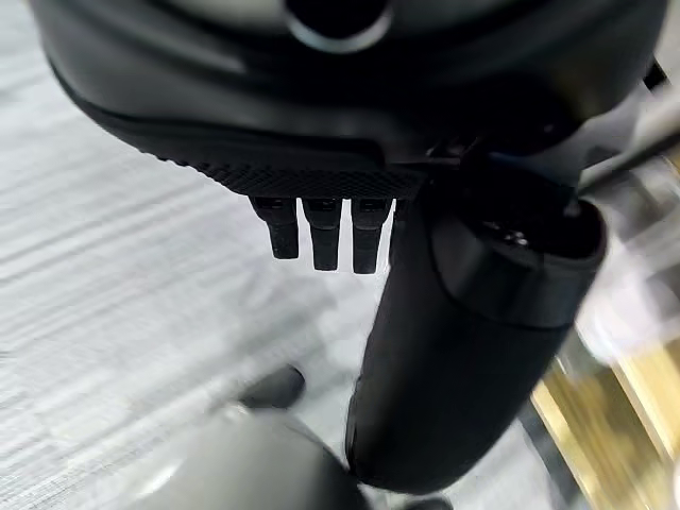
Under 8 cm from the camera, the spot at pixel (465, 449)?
yes
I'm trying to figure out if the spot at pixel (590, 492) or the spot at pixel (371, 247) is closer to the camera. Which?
the spot at pixel (371, 247)
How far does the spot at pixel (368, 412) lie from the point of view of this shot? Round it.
about 7 cm
